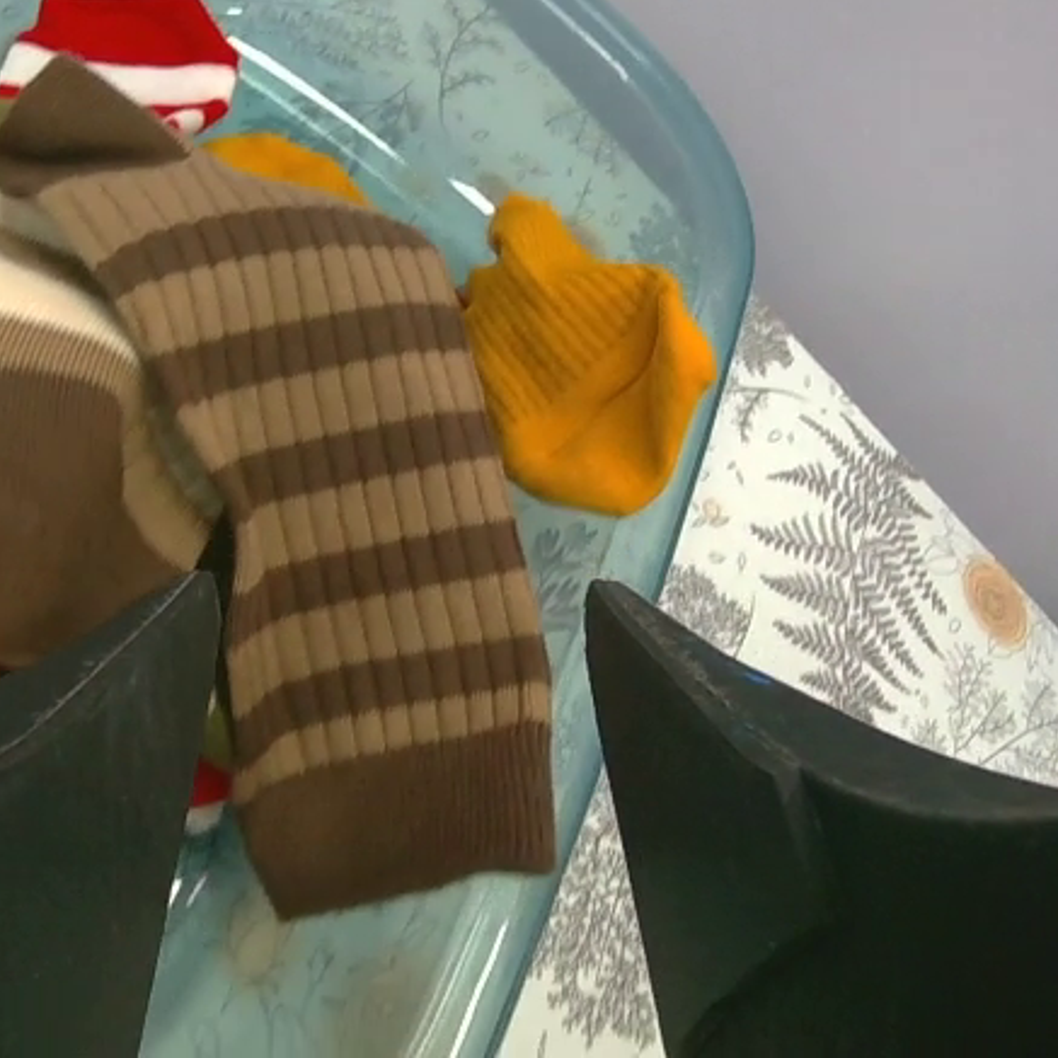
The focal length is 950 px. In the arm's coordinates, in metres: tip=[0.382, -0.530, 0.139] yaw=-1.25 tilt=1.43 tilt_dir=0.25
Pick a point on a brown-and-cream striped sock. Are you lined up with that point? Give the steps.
Brown-and-cream striped sock: pixel (35, 499)
Spot straight below the gripper: (283, 692)
Gap right in the image ~ -0.054 m
Gap up in the image ~ 0.017 m
Image right, in the arm's axes = (cos(yaw), sin(yaw)) = (cos(-1.25), sin(-1.25)) = (0.315, -0.949)
Image up, in the arm's axes = (-sin(yaw), cos(yaw)) = (0.949, 0.315)
Move = gap right * image right + gap up * image up = -0.054 * (0.315, -0.949) + 0.017 * (0.949, 0.315) = (-0.001, 0.057) m
Goal = tip + move = (0.382, -0.530) + (-0.001, 0.057) = (0.381, -0.473) m
Length of the move = sqrt((-0.001)**2 + 0.057**2) = 0.057 m
Lined up (within 0.02 m)? 0.057 >= 0.02, so no
